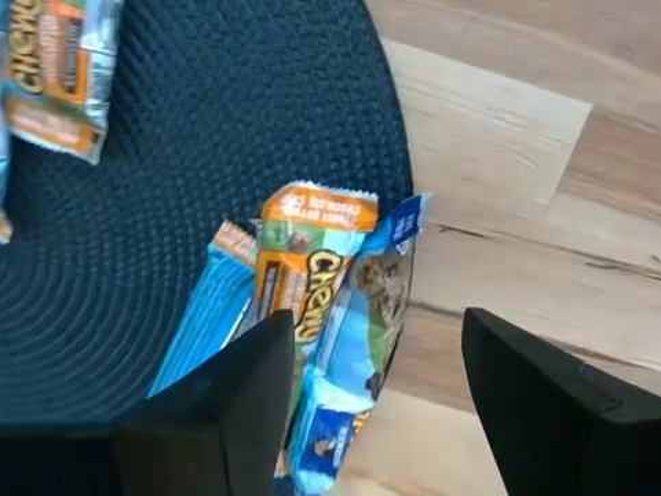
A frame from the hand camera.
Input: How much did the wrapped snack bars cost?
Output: Can't tell from the photo.
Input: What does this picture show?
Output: Wrapped snack bars in blue and orange packaging lie on a dark woven mat on a wooden surface, with black gripper jaws at the bottom of the view.
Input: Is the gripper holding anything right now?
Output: No, its jaws are open with nothing held between them.
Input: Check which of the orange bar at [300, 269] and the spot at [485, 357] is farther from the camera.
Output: orange bar at [300, 269]
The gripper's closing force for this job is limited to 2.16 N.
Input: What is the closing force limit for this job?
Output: The closing force limit is 2.16 N.
